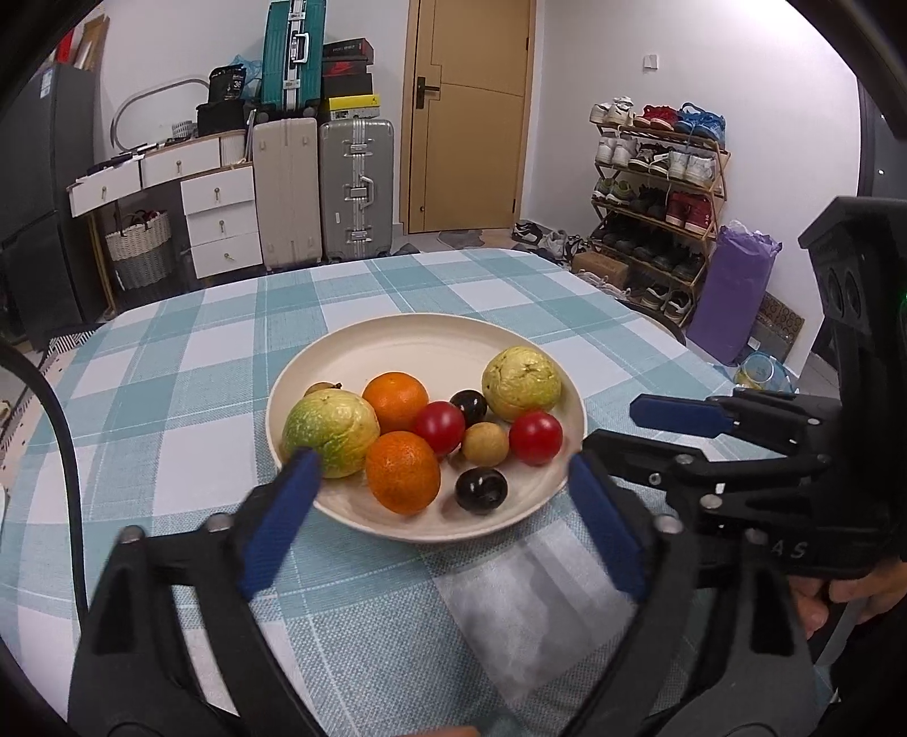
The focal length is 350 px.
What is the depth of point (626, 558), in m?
0.064
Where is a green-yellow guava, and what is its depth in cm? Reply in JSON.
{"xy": [330, 434], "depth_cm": 15.7}
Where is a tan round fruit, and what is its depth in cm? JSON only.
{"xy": [483, 444], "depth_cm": 18.1}
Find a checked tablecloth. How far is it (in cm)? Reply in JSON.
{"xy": [169, 409], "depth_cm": 21.2}
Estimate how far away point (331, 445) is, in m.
0.158
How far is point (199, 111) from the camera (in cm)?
102.3
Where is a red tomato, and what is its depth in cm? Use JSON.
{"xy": [437, 427], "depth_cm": 18.3}
